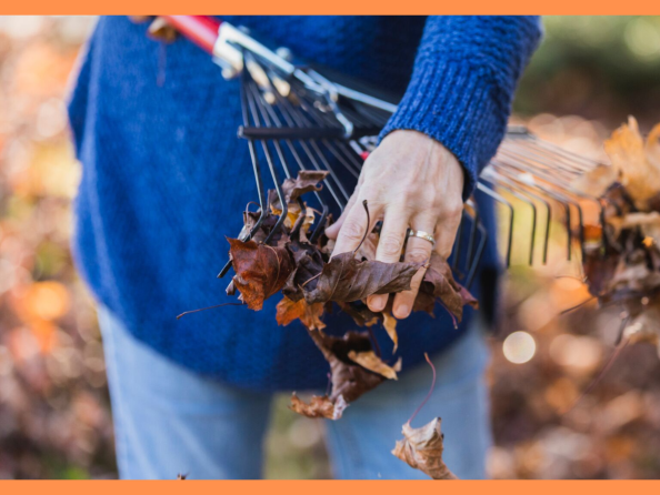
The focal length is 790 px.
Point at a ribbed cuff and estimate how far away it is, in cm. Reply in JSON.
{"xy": [453, 112], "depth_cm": 69.4}
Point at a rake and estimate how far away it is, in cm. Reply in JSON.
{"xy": [349, 135], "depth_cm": 76.9}
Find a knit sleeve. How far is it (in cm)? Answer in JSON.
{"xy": [467, 84], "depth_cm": 71.5}
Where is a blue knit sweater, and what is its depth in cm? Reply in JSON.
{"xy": [209, 173], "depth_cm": 80.4}
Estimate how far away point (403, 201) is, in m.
0.64
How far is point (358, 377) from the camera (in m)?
0.74
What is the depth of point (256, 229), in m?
0.64
